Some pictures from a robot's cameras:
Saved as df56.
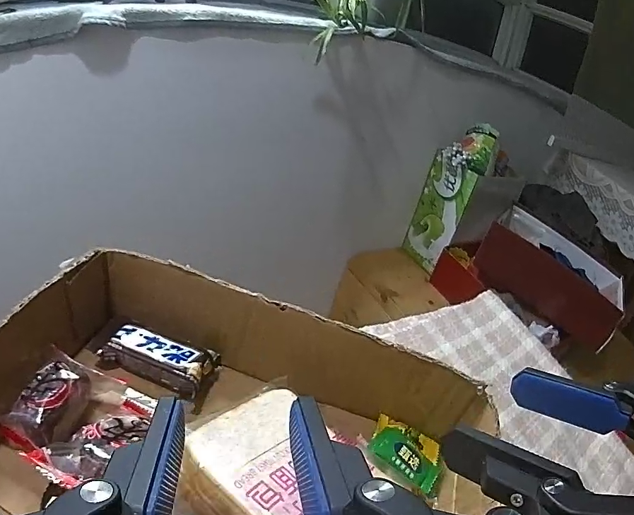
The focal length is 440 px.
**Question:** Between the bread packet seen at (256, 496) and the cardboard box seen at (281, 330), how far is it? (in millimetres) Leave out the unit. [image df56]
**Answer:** 109

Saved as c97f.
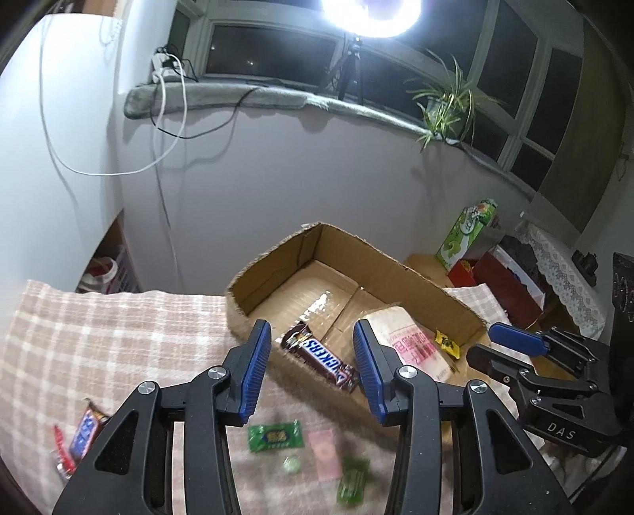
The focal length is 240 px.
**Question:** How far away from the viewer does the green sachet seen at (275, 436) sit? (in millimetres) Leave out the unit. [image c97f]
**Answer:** 162

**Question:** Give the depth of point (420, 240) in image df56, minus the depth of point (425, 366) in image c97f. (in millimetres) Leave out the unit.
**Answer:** 719

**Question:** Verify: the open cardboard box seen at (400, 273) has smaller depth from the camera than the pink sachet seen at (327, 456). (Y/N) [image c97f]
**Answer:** N

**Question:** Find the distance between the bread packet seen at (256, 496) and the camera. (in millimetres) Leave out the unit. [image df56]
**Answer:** 152

